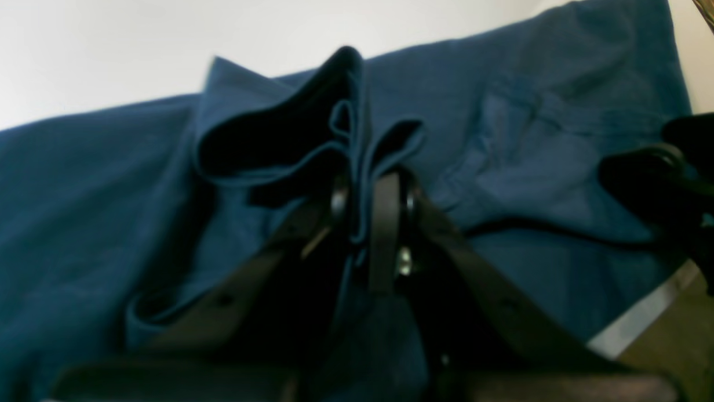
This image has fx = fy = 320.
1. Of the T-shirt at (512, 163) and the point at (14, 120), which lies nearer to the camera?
The point at (14, 120)
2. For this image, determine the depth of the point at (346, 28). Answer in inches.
6.9in
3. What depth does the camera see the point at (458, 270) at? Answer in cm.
6.9cm
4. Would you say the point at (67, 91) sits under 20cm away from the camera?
Yep
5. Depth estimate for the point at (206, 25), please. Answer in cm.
15.3cm
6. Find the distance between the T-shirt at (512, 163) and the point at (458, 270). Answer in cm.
13.1cm
